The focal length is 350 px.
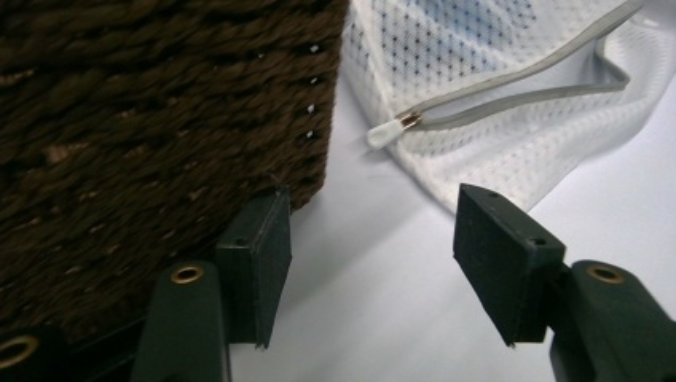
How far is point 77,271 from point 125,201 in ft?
0.08

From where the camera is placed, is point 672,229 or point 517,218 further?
point 672,229

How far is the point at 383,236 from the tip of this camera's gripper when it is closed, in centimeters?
3.7

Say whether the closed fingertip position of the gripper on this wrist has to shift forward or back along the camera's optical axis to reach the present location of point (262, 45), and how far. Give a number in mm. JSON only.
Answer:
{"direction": "back", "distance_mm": 29}

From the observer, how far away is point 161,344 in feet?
0.17

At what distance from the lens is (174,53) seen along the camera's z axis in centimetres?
7.1

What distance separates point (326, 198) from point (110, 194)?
0.09 metres

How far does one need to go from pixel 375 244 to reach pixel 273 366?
0.06 meters

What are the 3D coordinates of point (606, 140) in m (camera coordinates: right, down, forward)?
(0.150, -0.028, 0.190)

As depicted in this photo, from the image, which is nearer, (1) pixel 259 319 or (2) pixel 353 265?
(1) pixel 259 319

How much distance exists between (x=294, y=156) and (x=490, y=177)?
0.10 m

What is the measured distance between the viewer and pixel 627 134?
0.640 ft

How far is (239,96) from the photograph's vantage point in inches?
3.49

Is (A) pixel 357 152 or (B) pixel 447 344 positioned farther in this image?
(A) pixel 357 152

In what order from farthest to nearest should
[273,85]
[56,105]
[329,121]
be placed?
[329,121] → [273,85] → [56,105]

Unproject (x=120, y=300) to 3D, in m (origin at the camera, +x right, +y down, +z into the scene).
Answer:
(-0.061, 0.031, 0.097)

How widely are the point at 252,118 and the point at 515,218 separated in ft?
0.24

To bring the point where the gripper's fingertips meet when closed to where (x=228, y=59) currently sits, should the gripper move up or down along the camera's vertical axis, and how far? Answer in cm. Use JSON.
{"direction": "up", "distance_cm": 3.7}

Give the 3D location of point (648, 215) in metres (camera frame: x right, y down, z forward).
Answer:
(0.150, 0.012, 0.165)

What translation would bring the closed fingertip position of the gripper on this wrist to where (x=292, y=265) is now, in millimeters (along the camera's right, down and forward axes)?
(-28, 23, 23)

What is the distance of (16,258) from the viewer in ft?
0.25

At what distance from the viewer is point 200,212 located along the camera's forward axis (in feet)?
0.35

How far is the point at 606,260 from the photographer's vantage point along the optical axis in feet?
0.48

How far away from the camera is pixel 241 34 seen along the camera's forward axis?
0.254ft

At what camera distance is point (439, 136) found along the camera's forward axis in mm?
176

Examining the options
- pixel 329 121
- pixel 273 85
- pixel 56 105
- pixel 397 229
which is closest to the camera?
pixel 56 105
